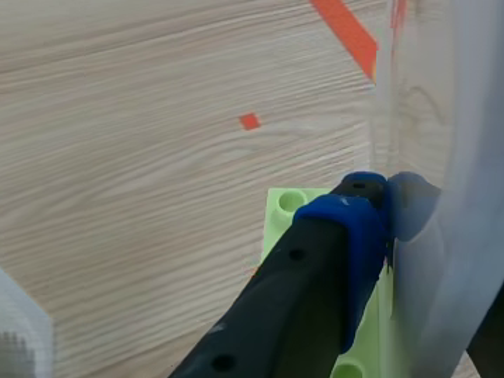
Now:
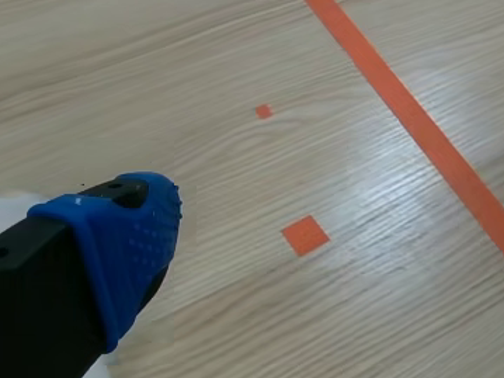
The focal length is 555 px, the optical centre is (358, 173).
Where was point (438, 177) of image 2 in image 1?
hidden
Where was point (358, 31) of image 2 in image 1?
[372, 41]
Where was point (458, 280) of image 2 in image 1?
hidden
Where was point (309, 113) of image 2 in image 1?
[307, 126]
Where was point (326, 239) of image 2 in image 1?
hidden
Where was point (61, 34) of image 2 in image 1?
[19, 22]
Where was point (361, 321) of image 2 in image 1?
out of view
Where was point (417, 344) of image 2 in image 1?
out of view
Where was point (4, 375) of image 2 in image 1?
on the gripper
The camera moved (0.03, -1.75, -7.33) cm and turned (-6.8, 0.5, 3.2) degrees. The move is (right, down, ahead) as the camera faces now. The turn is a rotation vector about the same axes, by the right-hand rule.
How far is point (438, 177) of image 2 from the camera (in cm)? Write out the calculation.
Same point in image 1: hidden, so can't triangulate
Depth ~ 33.4 cm
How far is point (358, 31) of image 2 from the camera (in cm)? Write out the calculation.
Same point in image 1: (372, 41)
Lens distortion: small
With the camera's turn undone = (372, 41) rotated by (6.8, -0.5, -3.2) degrees = (358, -31)
Disparity in y = -31 - 31 = -62 px
Pixels from centre = -31 - 173 = -204 px
Depth = (focal length * move down - pixels from centre * move ahead) / disparity = (555 * (-1.75) - (-204) * (-7.33)) / (-62) = (-971.25 - 1495.32) / (-62) = -2466.57 / (-62) = 39.8 cm
